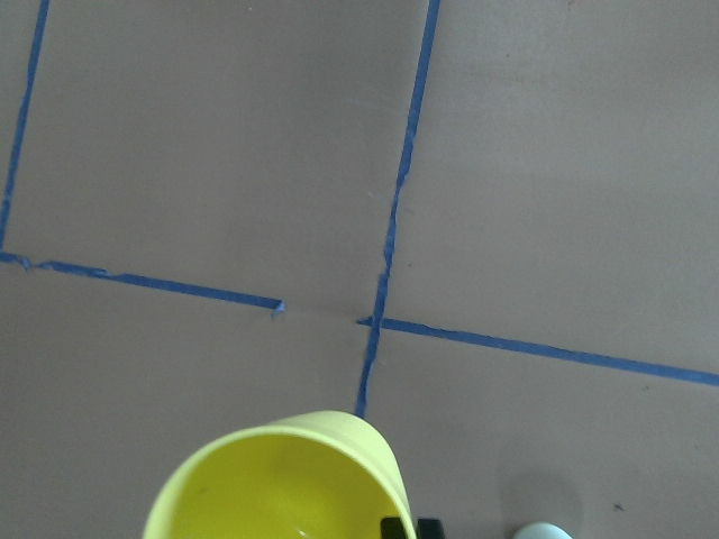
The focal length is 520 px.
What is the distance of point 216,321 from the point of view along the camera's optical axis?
50.0 centimetres

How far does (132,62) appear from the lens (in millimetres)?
526

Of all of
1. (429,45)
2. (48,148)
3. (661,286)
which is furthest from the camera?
(48,148)

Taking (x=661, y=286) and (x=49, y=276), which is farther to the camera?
(x=49, y=276)

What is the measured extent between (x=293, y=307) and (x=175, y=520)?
323 mm

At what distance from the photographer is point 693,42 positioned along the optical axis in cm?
46.7

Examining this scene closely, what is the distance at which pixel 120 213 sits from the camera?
517 mm

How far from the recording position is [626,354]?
1.502ft

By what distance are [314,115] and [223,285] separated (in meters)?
0.187

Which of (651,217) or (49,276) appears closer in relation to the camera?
(651,217)

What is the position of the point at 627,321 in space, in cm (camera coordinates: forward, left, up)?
(45.9, -23.6, -4.8)

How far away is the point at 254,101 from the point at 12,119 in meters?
0.258

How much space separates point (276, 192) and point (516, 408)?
0.298 m

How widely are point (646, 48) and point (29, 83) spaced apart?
60.8 cm

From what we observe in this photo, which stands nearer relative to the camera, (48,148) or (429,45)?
(429,45)

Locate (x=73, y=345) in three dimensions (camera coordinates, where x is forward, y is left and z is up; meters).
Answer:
(0.514, 0.285, -0.077)

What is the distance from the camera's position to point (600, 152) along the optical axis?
1.544ft

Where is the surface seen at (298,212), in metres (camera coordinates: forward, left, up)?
(0.498, 0.060, 0.053)

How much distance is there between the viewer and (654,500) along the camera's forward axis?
448 millimetres

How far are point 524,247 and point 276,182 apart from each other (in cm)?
24.0

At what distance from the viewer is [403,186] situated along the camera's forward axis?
488 millimetres

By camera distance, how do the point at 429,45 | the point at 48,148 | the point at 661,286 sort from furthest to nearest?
the point at 48,148, the point at 429,45, the point at 661,286

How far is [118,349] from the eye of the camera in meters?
0.509
